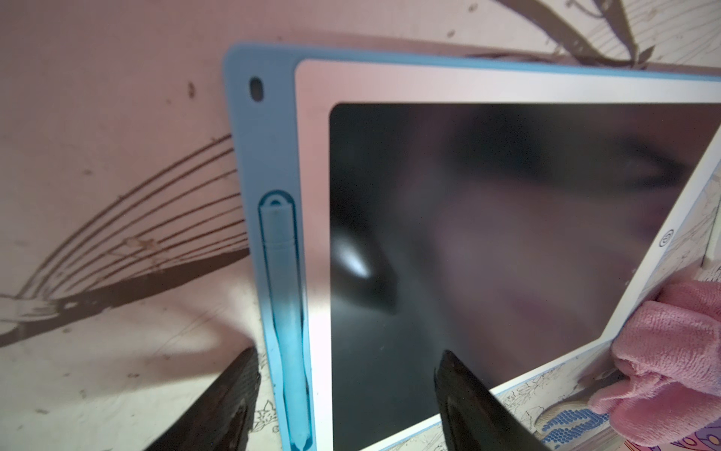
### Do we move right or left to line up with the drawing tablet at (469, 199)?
right

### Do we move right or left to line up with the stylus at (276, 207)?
left

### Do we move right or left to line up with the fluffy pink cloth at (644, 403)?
right

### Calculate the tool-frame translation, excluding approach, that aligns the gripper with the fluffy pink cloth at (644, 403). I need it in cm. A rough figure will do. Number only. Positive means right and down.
[27, 15]

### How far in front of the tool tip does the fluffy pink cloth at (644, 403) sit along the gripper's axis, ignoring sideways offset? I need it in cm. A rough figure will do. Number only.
7

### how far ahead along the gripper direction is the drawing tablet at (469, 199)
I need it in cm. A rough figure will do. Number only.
2

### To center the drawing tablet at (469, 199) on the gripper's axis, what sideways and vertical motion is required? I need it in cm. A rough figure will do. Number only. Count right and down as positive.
[4, -5]

